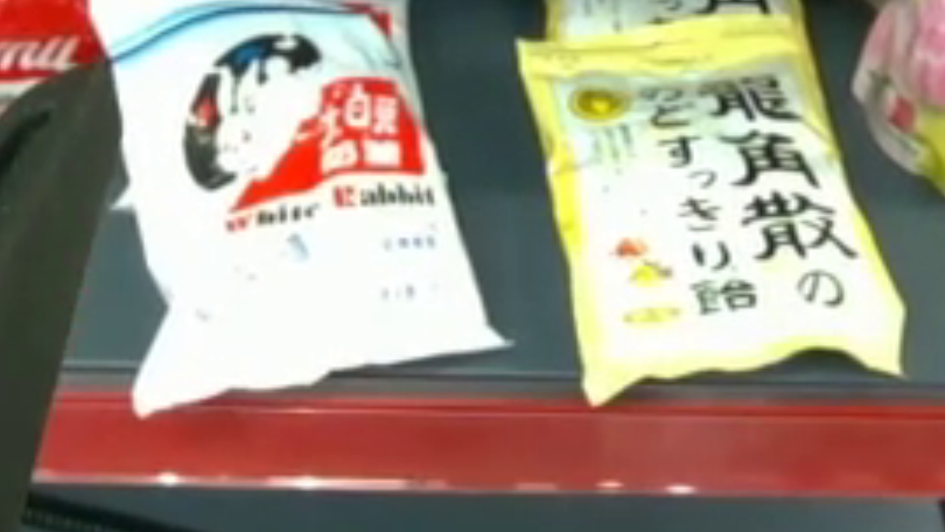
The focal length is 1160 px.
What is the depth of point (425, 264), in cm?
41.2
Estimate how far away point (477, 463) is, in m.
0.41
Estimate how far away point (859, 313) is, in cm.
41.5
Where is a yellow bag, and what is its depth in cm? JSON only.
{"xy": [729, 278], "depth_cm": 41.8}
